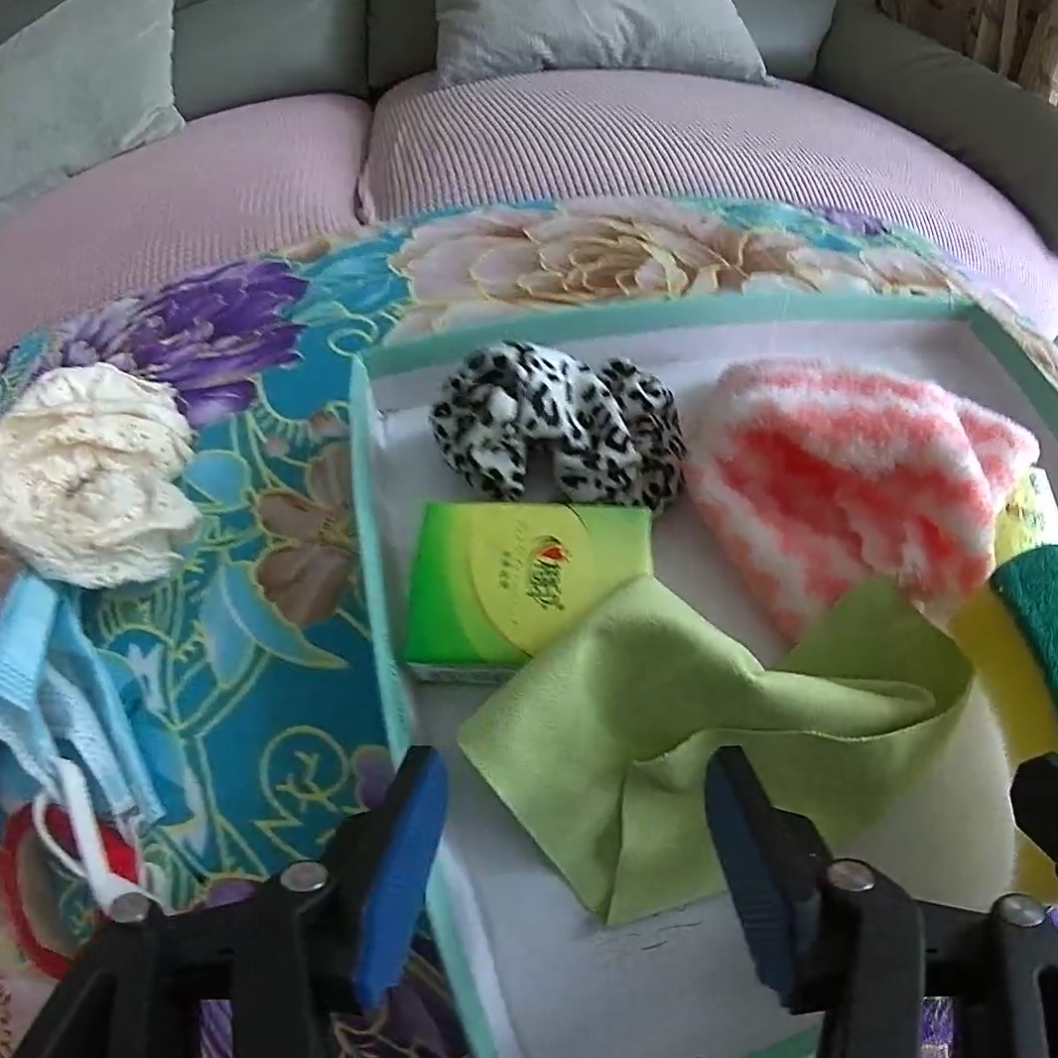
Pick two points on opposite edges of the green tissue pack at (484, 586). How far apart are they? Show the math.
Actual size ~ 5.5 cm
Endpoints: (408, 586), (621, 586)
Size in pixels = 621 - 408 = 213 px
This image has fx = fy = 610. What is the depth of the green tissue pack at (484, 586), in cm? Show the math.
Depth = focal length * actual size / size in pixels = 610 * 5.5 / 213 = 15.8 cm
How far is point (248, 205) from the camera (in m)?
0.335
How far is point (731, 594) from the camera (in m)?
0.179
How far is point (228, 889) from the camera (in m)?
0.137
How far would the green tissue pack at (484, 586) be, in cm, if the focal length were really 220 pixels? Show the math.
Depth = focal length * actual size / size in pixels = 220 * 5.5 / 213 = 5.7 cm
